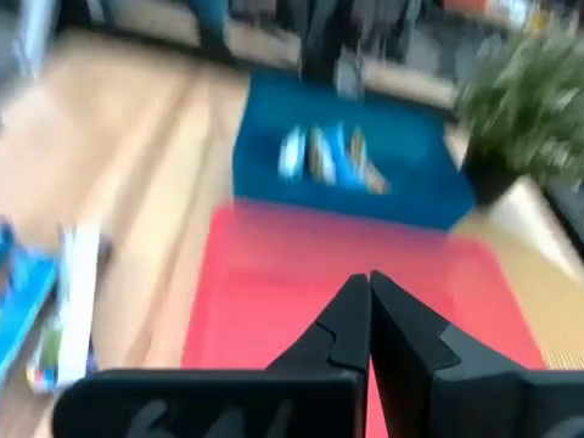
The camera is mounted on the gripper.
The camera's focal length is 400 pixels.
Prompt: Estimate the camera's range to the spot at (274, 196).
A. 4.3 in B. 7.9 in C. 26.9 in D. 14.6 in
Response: D. 14.6 in

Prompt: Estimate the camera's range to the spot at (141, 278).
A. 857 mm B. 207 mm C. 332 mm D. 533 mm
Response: C. 332 mm

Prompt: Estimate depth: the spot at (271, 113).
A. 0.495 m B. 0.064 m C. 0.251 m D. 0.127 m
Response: A. 0.495 m

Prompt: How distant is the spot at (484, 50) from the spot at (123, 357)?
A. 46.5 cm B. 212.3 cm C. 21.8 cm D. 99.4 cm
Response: A. 46.5 cm

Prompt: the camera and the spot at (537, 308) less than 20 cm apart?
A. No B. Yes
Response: A. No

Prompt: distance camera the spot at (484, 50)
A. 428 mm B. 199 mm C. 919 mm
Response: A. 428 mm

